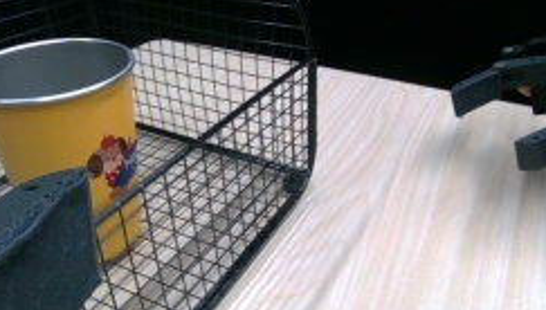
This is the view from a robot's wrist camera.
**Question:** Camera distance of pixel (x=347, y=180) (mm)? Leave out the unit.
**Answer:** 378

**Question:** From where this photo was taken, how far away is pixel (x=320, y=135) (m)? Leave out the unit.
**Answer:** 0.439

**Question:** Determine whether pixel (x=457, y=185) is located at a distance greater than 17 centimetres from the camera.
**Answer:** yes

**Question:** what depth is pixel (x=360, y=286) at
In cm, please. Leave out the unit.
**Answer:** 28.4

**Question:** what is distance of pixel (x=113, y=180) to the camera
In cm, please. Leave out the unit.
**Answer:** 26.3

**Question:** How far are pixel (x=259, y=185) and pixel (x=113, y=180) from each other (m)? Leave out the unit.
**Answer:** 0.132

